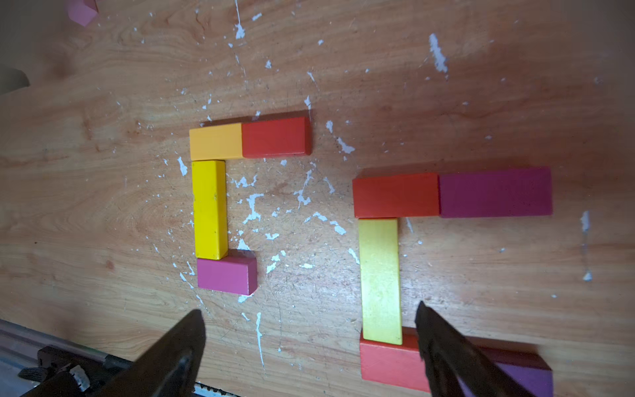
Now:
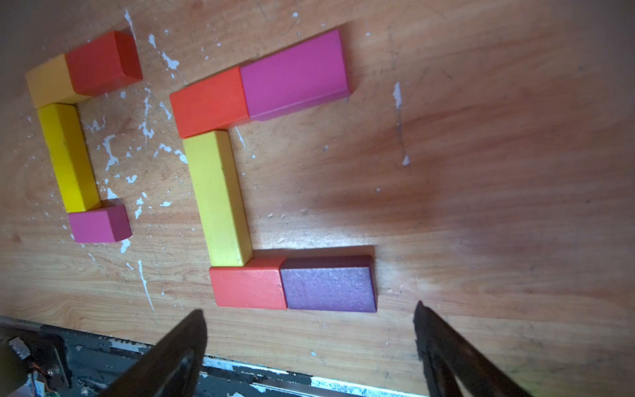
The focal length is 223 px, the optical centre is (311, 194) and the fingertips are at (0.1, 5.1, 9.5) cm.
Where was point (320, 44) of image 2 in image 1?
[530, 175]
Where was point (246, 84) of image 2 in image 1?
[443, 189]
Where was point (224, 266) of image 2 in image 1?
[379, 342]
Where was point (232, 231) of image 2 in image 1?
[396, 309]
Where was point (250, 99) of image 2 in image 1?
[446, 202]
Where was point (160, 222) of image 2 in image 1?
[295, 281]
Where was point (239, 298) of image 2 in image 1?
[394, 376]
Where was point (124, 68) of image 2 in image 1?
[306, 148]
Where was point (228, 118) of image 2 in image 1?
[416, 212]
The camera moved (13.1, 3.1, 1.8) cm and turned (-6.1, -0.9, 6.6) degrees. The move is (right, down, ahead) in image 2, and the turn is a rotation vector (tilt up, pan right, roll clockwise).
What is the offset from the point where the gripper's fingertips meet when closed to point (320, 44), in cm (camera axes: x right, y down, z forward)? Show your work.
In image 1: (530, 175)
Lens distortion: small
Without the rotation = (530, 175) rotated by (6.1, 0.9, -6.6) degrees = (537, 124)
Parallax in x = 537 − 320 = 217 px
Pixels from centre = 537 − 311 = 226 px
Depth = (focal length × move right − pixels from centre × move ahead) / parallax = (223 × 13.1 − 226 × 1.8) / 217 = (2921.3 − 406.8) / 217 = 2514.5 / 217 = 11.6 cm
Right of the camera ≈ 0.5 cm
Down from the camera ≈ -7.3 cm
Offset = (right, down, depth) − fingertips = (0.5, -7.3, 11.6) − (0.1, 5.1, 9.5) = (0.4, -12.4, 2.1) cm
Would the fingertips close on that exact spot? no
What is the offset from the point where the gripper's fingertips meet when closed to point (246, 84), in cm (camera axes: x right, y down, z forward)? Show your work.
In image 1: (443, 189)
Lens distortion: small
Without the rotation = (443, 189) rotated by (6.1, 0.9, -6.6) degrees = (447, 149)
Parallax in x = 447 − 246 = 201 px
Pixels from centre = 447 − 311 = 136 px
Depth = (focal length × move right − pixels from centre × move ahead) / parallax = (223 × 13.1 − 136 × 1.8) / 201 = (2921.3 − 244.8) / 201 = 2676.5 / 201 = 13.3 cm
Right of the camera ≈ -3.9 cm
Down from the camera ≈ -6.1 cm
Offset = (right, down, depth) − fingertips = (-3.9, -6.1, 13.3) − (0.1, 5.1, 9.5) = (-4.0, -11.2, 3.8) cm
Would the fingertips close on that exact spot? no
